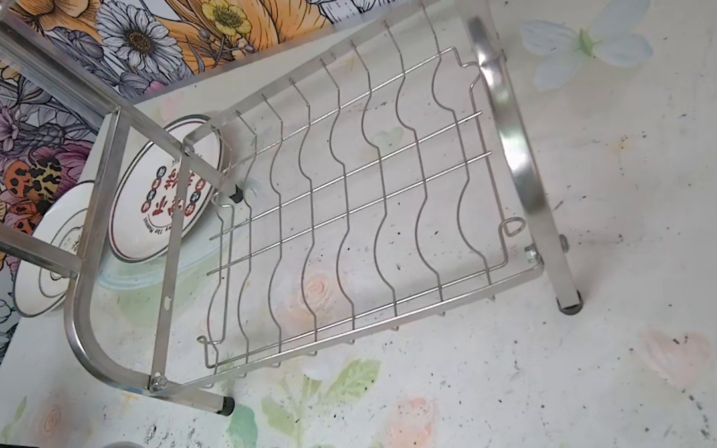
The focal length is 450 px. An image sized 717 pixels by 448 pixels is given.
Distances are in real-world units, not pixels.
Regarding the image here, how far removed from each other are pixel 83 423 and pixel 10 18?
374 millimetres

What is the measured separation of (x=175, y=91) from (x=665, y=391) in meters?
0.708

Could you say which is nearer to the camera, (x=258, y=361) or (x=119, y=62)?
(x=258, y=361)

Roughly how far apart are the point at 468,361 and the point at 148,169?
53.1 cm

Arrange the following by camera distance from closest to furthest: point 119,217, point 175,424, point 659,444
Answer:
point 659,444 < point 175,424 < point 119,217

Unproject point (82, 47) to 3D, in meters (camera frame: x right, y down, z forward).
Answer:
(-0.423, -0.248, 0.747)

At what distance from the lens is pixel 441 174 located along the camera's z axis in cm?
38.5

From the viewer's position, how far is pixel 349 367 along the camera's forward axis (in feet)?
1.167

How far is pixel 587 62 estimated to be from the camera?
14.40 inches

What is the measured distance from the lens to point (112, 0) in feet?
2.167

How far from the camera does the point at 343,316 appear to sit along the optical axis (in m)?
0.379

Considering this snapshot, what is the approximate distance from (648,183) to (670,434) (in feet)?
0.505

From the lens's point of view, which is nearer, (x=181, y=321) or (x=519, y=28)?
(x=519, y=28)

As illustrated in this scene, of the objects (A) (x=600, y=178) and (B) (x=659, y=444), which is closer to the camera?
(B) (x=659, y=444)

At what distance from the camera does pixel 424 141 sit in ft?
1.358

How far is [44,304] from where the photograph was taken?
62.2 centimetres

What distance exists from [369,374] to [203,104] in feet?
1.524

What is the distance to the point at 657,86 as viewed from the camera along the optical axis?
32.6cm

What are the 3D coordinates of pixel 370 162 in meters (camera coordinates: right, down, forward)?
(0.013, -0.052, 0.434)

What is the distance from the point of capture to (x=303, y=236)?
1.449 feet

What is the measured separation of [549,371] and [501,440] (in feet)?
0.173

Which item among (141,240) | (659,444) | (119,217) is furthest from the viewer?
(119,217)

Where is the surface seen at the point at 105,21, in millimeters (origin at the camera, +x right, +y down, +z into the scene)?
(-357, -264, 692)
